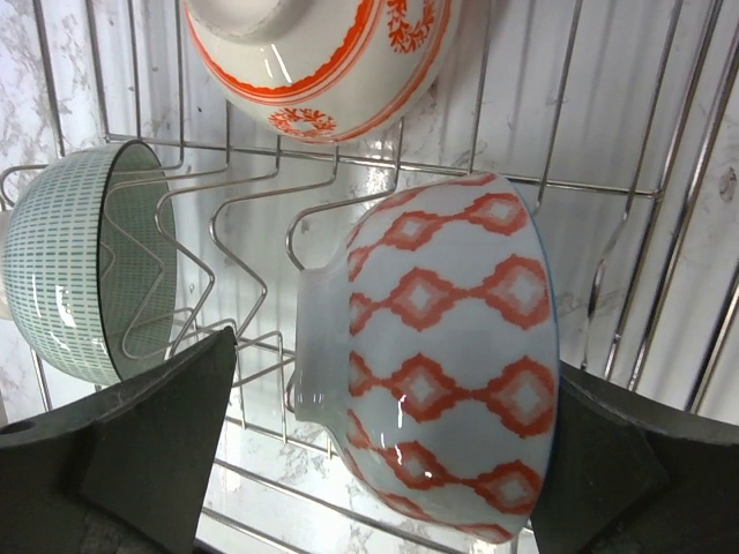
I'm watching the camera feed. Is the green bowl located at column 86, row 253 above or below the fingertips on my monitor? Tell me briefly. The green bowl located at column 86, row 253 appears above the fingertips in the camera image.
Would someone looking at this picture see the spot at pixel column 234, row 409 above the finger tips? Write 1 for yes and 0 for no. 0.
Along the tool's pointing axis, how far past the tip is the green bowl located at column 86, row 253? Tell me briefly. 2.6 cm or so.
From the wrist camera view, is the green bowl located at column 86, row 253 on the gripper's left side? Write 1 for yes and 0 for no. 1
